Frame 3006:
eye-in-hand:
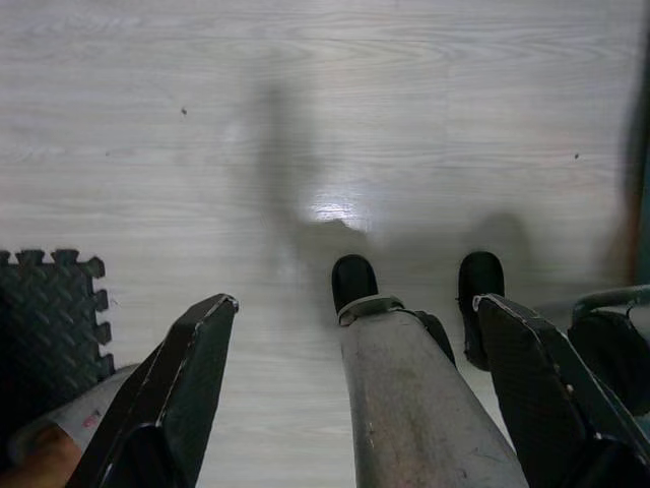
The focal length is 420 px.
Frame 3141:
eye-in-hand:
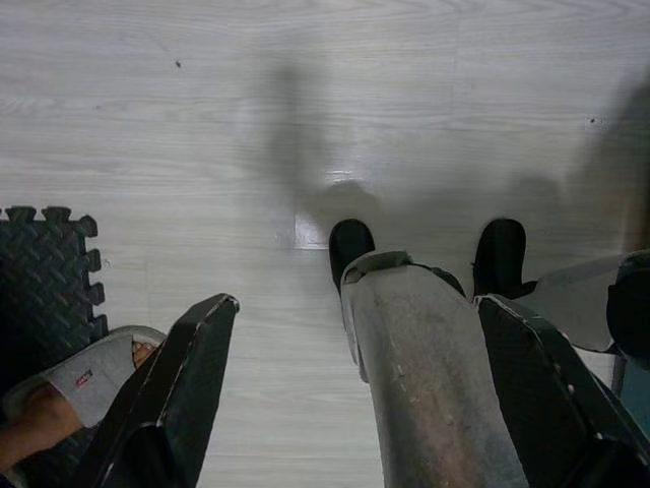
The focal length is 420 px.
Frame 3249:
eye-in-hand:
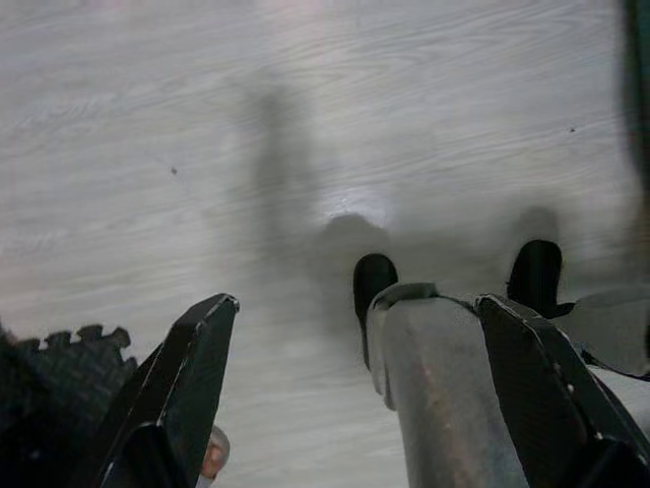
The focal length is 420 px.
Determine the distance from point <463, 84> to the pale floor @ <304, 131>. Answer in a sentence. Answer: The straight-line distance between point <463, 84> and the pale floor @ <304, 131> is 25.2 cm.
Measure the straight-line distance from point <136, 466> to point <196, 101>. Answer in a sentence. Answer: In the real scene, point <136, 466> and point <196, 101> are separated by 64.9 cm, point to point.
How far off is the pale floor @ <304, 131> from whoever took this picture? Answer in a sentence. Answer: The pale floor @ <304, 131> is at a depth of 64.4 cm.
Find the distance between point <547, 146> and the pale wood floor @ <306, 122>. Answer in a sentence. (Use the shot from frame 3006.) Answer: From point <547, 146> to the pale wood floor @ <306, 122> it is 38.1 cm.
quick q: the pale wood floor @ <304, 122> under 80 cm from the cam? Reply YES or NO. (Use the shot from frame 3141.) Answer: YES
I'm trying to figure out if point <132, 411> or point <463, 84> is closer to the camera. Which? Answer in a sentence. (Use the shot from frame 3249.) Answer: The nearer to the camera, of point <132, 411> and point <463, 84>, is point <132, 411>.
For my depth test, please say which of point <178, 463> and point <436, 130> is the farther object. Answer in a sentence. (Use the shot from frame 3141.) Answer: Of the pair point <178, 463> and point <436, 130>, the one farther out is point <436, 130>.
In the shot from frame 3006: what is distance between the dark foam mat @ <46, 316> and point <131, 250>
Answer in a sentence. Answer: The distance of the dark foam mat @ <46, 316> from point <131, 250> is about 17.2 cm.
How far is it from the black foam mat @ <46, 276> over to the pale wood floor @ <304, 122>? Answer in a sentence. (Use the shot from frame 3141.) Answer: Between the black foam mat @ <46, 276> and the pale wood floor @ <304, 122>, the distance is 47.3 cm.
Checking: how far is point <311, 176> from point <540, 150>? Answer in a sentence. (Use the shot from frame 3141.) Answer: The distance from point <311, 176> to point <540, 150> is 35.2 cm.
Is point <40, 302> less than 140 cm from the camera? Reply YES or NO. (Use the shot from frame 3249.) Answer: YES
